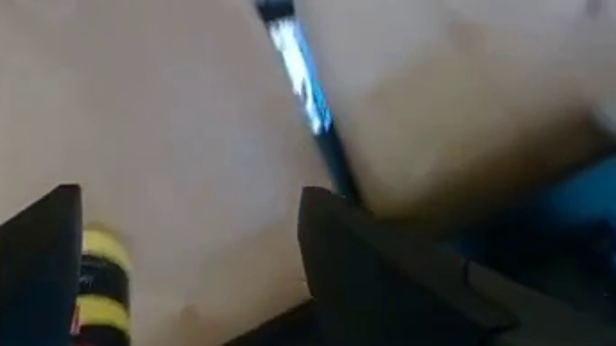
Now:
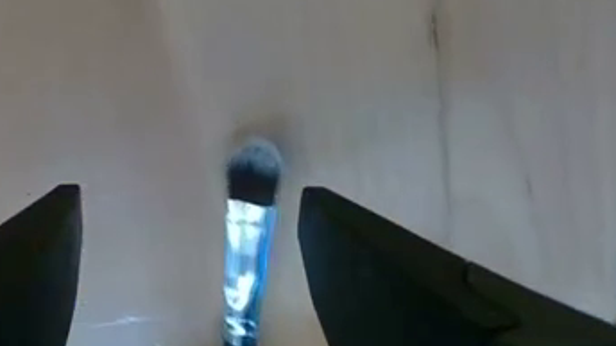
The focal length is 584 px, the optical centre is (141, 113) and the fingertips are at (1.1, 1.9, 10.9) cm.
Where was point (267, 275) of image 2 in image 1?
[316, 65]
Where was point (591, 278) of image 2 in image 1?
out of view
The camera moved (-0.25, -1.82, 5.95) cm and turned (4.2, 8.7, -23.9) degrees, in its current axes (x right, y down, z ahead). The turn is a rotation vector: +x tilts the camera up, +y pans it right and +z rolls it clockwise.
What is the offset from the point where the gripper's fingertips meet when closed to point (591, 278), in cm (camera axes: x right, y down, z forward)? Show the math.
Match in image 1: out of view, so can't triangulate
Depth ~ 12.8 cm
Right of the camera ~ 10.0 cm
Down from the camera ~ 3.7 cm
Offset = (right, down, depth) - fingertips = (10.0, 3.7, 12.8) - (1.1, 1.9, 10.9) = (8.9, 1.8, 1.9) cm
Would closing now pinch that exact spot? no
